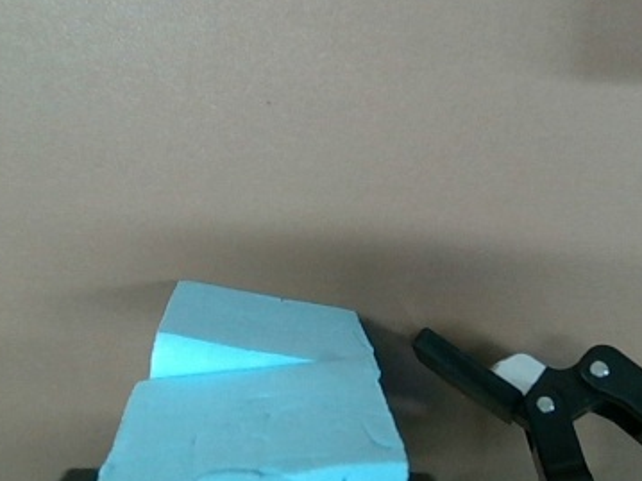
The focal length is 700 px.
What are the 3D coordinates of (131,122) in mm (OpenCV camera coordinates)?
(-63, -39, 228)

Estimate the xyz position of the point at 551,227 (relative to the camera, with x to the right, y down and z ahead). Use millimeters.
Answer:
(81, -4, 248)

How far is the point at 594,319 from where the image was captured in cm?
25.5

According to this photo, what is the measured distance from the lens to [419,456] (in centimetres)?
25.9

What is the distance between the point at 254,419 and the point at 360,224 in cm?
10.6

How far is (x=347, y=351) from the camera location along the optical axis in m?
0.198

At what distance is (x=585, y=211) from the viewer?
0.247 m

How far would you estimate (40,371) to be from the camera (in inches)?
9.48

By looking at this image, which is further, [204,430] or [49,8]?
[49,8]

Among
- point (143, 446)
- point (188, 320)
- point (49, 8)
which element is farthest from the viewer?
point (49, 8)

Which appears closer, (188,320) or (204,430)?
(204,430)

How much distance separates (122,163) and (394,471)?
0.147 meters

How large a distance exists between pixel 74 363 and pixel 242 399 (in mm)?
107

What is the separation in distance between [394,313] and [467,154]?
0.201 feet

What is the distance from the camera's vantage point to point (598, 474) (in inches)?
10.54

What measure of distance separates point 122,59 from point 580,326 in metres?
0.186

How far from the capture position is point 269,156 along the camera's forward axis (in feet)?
0.768

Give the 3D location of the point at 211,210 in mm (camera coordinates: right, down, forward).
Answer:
(-37, -10, 236)

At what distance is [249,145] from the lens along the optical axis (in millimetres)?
233

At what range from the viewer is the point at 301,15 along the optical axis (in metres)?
0.227

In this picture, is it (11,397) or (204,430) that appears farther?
(11,397)

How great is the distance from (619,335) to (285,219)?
13.0cm

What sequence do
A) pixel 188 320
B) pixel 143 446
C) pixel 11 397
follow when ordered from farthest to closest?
pixel 11 397, pixel 188 320, pixel 143 446
